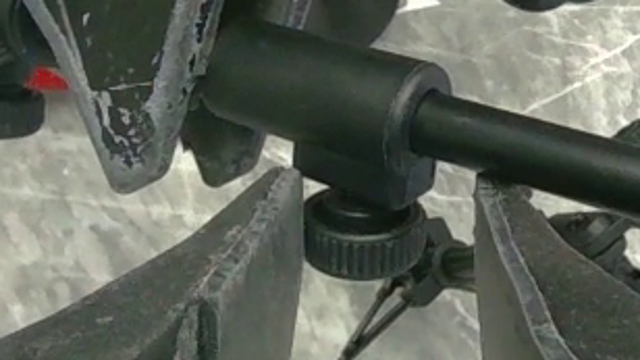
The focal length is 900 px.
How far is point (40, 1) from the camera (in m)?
0.16
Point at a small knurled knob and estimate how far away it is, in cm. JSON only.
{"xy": [362, 238], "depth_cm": 14.9}
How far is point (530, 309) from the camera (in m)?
0.09
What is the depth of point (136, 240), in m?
0.44
